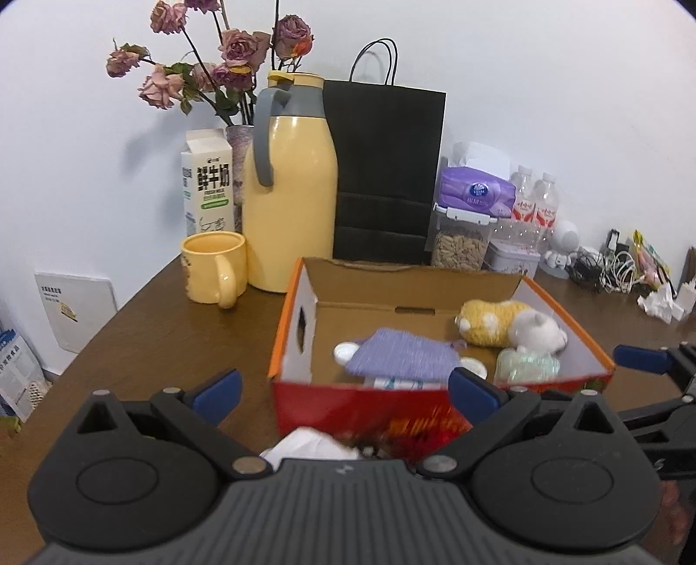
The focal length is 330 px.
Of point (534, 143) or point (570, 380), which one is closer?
point (570, 380)

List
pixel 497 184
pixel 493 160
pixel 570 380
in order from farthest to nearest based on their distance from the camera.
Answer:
pixel 493 160, pixel 497 184, pixel 570 380

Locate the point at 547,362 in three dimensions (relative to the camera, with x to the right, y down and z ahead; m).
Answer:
(0.197, 0.070, 0.267)

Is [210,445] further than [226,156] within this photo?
No

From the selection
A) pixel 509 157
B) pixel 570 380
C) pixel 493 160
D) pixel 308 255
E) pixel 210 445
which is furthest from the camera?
pixel 509 157

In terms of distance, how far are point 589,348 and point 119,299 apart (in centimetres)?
106.8

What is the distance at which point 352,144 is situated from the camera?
0.51m

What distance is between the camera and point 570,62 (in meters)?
0.47

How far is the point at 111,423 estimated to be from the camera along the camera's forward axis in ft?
0.23

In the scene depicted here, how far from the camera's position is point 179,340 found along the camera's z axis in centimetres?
34.6

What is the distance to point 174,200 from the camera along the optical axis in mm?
661

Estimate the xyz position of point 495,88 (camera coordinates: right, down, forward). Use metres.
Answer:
(0.314, -0.422, 0.529)

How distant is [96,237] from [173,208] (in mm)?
296

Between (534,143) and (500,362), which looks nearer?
(500,362)

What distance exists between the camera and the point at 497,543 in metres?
0.04

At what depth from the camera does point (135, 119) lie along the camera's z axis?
1.866 ft

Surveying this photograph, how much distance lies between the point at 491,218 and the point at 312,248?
1.030 ft

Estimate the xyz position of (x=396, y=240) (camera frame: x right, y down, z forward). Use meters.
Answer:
(0.091, -0.089, 0.576)

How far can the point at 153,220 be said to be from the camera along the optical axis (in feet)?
2.24

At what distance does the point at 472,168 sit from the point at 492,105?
0.592ft

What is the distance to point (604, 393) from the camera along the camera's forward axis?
302mm

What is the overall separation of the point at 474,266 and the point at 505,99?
1.229 feet

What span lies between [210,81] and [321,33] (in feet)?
0.80
